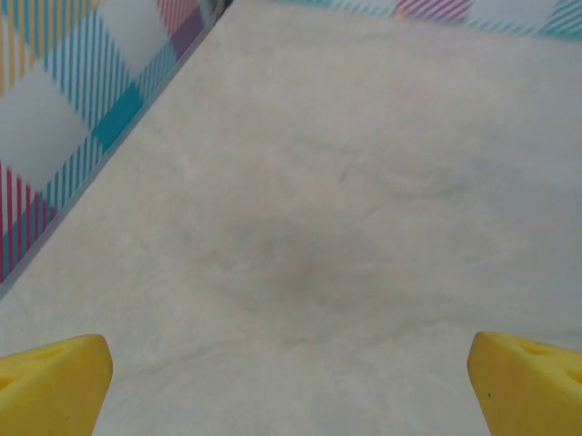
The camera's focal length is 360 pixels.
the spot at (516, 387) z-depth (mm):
75
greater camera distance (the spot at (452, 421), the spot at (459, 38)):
spot at (459, 38)
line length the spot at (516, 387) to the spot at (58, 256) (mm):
326
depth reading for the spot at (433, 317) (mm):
251
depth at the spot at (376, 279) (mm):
268
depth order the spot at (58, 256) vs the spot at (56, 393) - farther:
spot at (58, 256)
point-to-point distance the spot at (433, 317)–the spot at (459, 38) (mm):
332
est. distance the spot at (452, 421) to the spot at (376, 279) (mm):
101
